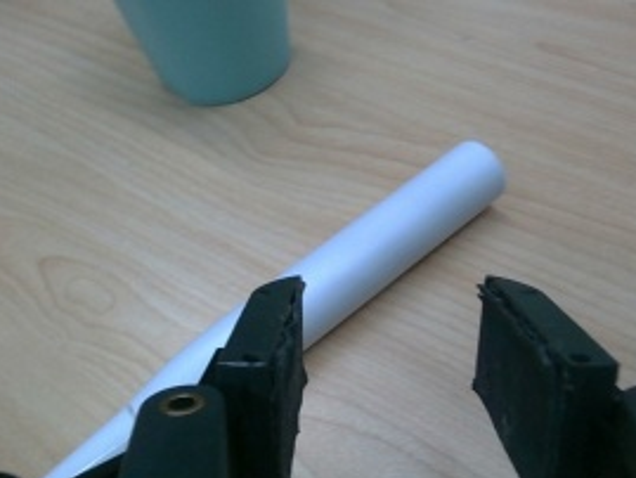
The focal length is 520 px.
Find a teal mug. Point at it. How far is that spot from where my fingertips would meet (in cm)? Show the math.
Where the fingertips would meet: at (389, 313), depth ≈ 11.2 cm
Teal mug: at (216, 43), depth ≈ 23.3 cm
Forward = object depth - fingertip depth = 23.3 - 11.2 = 12.1 cm
Right of the fingertips ≈ -6.9 cm
Down from the fingertips ≈ -11.6 cm
Distance = √(forward² + right² + down²) = √(12.1² + (-6.9)² + (-11.6)²) = 18.1 cm
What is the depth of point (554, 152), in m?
0.216
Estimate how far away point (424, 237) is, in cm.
18.1
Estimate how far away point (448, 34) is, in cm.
27.3
